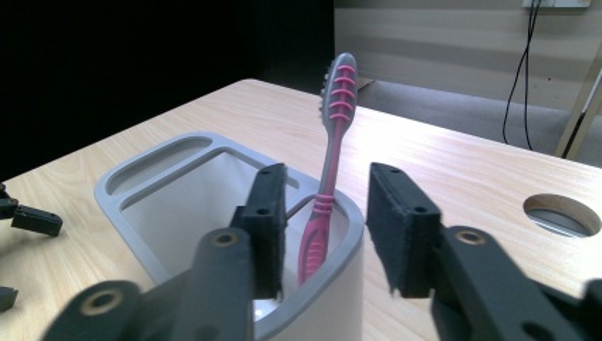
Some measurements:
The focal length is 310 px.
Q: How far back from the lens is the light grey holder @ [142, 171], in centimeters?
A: 19.4 centimeters
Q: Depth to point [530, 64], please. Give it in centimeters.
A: 111.6 centimeters
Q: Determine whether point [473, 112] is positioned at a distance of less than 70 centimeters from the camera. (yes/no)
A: no
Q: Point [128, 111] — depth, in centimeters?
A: 117.8 centimeters
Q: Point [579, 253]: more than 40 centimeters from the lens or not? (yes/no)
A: no
